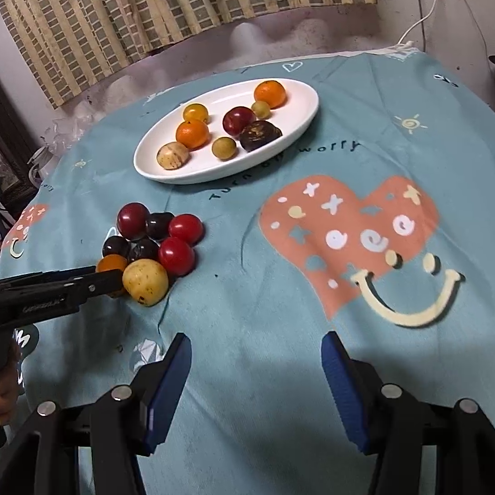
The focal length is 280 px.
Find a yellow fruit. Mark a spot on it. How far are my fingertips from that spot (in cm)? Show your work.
Where the fingertips would meet: at (260, 344), depth ~ 12.9 cm
Yellow fruit: at (145, 281), depth ~ 20.7 cm
Ahead = object depth - fingertip depth = 20.7 - 12.9 = 7.8 cm
Right of the fingertips ~ -9.0 cm
Down from the fingertips ~ -2.6 cm
Distance = sqrt(ahead**2 + right**2 + down**2) = sqrt(7.8**2 + (-9.0)**2 + (-2.6)**2) = 12.2 cm
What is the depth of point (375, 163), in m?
0.23
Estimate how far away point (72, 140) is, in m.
0.96
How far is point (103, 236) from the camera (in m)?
0.31
